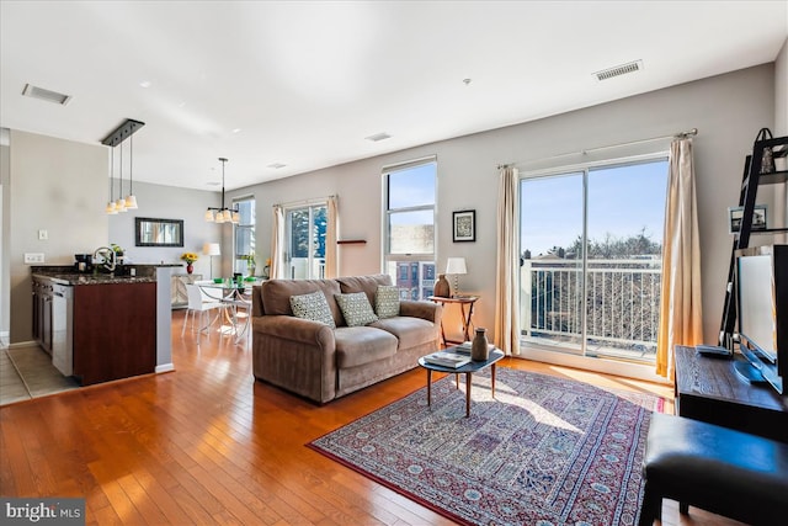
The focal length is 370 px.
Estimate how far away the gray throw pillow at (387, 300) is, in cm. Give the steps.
Edge pixels: (386, 285), (386, 318)
True size ≈ 37.3 cm
Apparent size = 318 - 285 = 33 px
Depth = focal length × true size / apparent size = 370 × 37.3 / 33 = 418.2 cm
